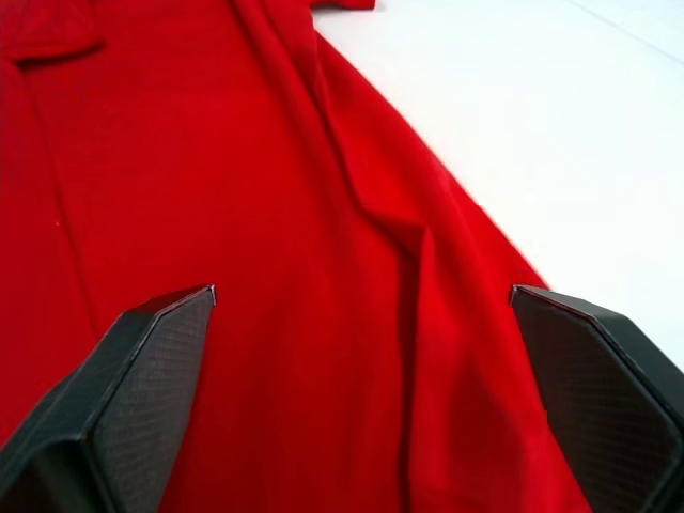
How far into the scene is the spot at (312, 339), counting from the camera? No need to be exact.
12 centimeters.
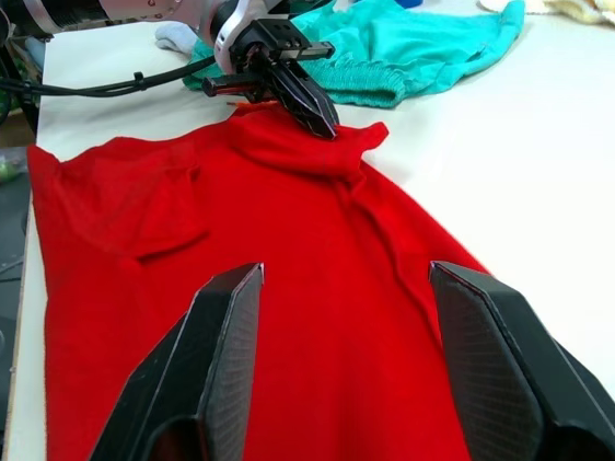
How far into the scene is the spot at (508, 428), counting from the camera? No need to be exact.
6 centimeters.
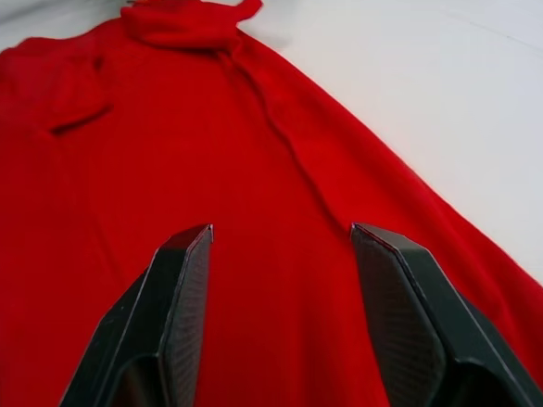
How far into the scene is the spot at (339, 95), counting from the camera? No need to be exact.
25 centimeters.
